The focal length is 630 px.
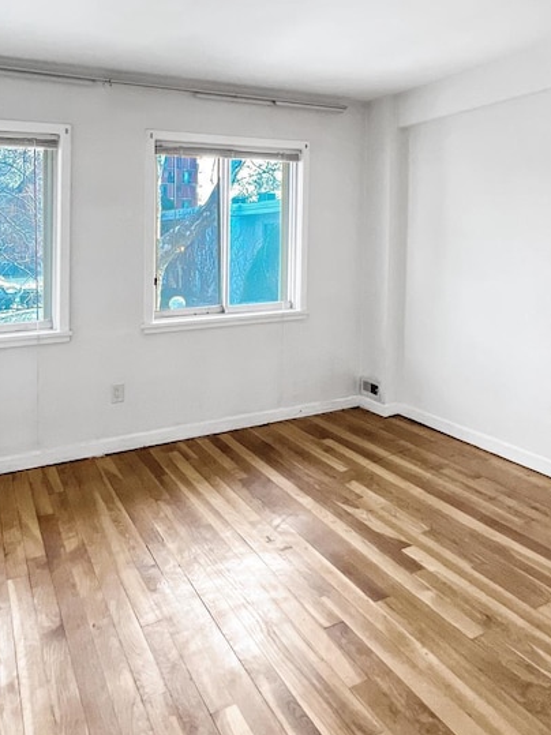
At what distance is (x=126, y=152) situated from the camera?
3919 mm

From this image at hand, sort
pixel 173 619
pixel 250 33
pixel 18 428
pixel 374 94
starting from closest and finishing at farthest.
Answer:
pixel 173 619 < pixel 250 33 < pixel 18 428 < pixel 374 94

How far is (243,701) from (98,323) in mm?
2634

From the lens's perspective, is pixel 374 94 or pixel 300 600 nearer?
pixel 300 600

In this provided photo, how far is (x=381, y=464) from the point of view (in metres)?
3.97

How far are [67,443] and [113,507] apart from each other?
849mm

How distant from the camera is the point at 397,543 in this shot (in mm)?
2964

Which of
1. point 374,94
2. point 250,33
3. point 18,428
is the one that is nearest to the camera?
point 250,33

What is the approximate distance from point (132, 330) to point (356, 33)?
222cm

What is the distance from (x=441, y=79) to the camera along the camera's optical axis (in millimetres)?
4132

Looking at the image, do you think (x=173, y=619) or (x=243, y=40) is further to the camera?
(x=243, y=40)

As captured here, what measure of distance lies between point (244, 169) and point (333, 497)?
2406 mm

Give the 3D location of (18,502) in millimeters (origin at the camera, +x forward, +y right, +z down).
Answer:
(3372, -1384, 724)

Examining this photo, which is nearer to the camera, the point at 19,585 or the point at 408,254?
the point at 19,585

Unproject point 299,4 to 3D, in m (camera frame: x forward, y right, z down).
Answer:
(2.76, 0.11, -1.62)

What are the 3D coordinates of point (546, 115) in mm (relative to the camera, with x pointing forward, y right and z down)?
(3590, 1556, -1454)

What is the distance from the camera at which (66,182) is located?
373cm

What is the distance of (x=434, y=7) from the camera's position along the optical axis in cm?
280

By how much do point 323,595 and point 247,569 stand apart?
0.38 m

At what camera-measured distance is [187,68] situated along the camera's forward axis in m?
3.79

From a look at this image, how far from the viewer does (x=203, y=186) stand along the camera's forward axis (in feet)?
14.2

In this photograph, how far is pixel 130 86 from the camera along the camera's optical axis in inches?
152

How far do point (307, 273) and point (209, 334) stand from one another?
0.93 meters
